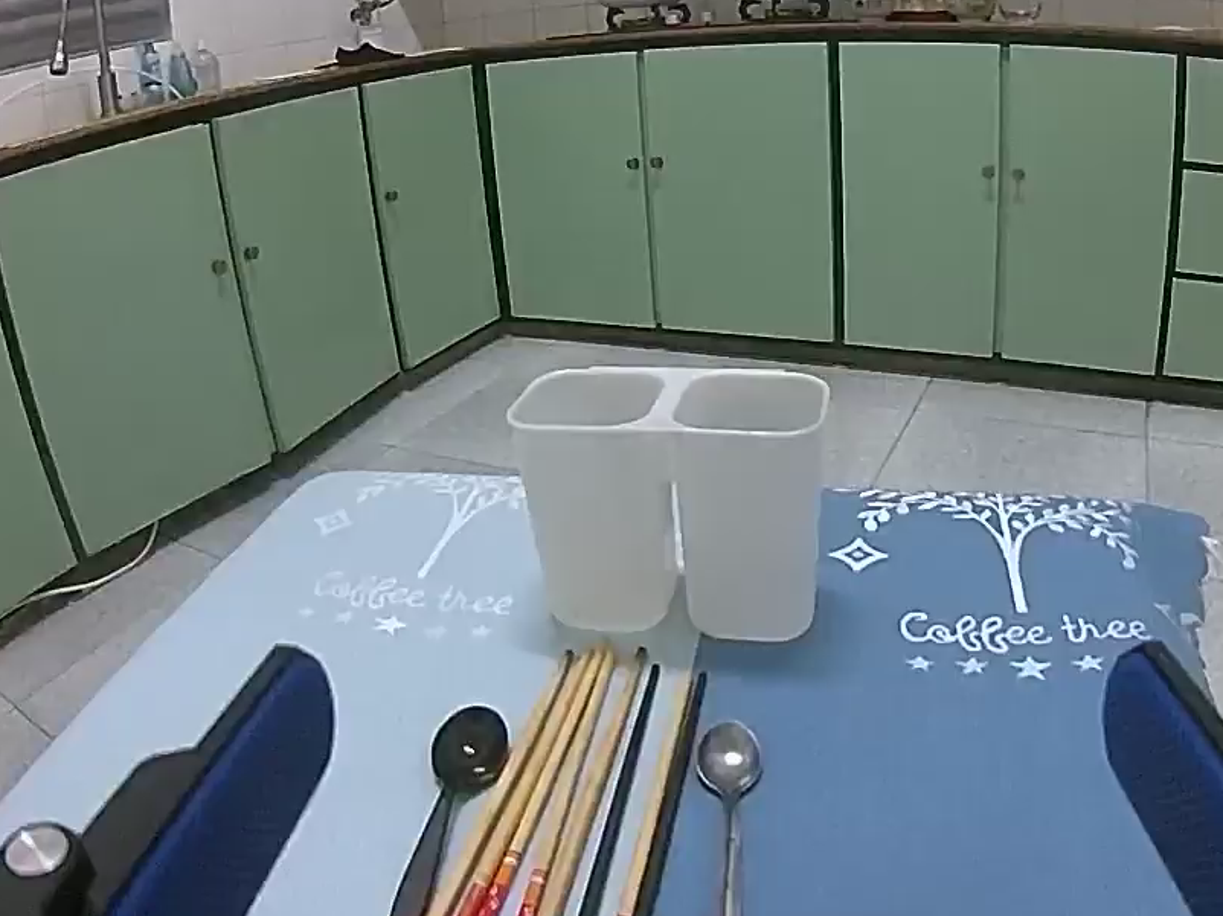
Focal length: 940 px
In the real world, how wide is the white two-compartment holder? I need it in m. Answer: 0.141 m
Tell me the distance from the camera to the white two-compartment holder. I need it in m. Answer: 0.435 m
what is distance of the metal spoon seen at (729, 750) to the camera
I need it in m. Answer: 0.387 m
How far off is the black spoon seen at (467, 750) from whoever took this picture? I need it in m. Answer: 0.383 m
